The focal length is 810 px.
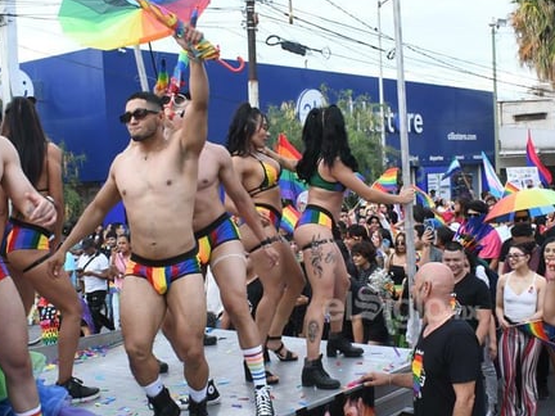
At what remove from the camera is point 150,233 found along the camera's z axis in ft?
13.9

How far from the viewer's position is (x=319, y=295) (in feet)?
18.1

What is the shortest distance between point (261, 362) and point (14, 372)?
144 cm

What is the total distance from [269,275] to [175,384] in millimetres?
989

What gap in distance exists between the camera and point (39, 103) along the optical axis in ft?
68.5

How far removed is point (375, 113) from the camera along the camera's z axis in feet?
77.2

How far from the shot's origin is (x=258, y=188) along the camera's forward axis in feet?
19.3

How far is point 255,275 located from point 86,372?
59.4 inches

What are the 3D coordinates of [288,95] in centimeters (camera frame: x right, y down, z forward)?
(32, -324, 2344)

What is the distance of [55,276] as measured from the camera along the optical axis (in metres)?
4.82

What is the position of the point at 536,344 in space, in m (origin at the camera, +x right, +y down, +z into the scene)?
(2.42, 1.28, 7.45)

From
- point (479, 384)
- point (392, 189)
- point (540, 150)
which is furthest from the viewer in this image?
point (540, 150)

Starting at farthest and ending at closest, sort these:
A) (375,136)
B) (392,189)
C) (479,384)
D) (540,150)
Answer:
(540,150) > (375,136) > (392,189) > (479,384)

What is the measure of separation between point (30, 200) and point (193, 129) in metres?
0.92

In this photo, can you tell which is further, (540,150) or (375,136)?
(540,150)

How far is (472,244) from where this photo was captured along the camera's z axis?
8859mm

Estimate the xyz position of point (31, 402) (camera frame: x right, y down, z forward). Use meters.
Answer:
(-1.11, 0.88, 3.72)

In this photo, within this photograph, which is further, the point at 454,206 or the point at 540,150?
the point at 540,150

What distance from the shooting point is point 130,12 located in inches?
199

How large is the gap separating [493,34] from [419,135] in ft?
25.1

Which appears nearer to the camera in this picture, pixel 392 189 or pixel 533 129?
pixel 392 189

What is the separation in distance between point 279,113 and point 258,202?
16275mm

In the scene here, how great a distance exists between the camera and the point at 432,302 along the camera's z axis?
14.1 ft
